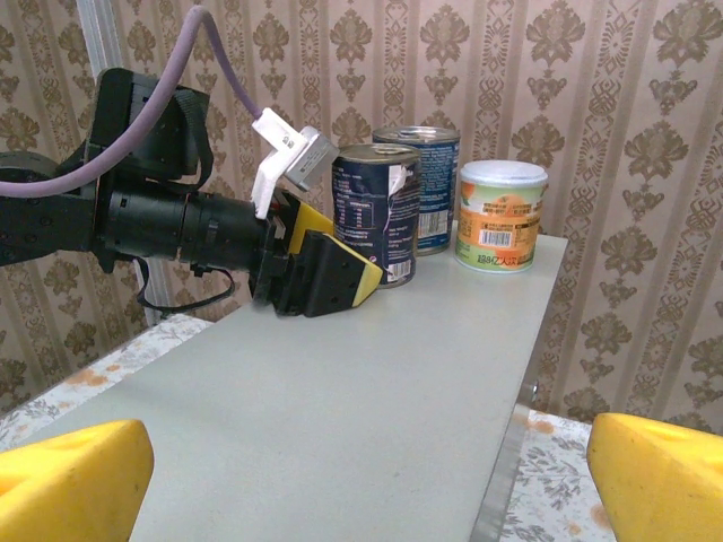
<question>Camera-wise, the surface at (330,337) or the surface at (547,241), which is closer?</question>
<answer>the surface at (330,337)</answer>
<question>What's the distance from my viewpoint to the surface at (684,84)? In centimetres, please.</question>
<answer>51.4 cm</answer>
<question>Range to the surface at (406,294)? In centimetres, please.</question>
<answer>36.4 cm</answer>
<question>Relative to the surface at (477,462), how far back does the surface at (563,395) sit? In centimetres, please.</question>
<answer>52.1 cm</answer>
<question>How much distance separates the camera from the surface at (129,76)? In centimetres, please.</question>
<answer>26.1 cm</answer>
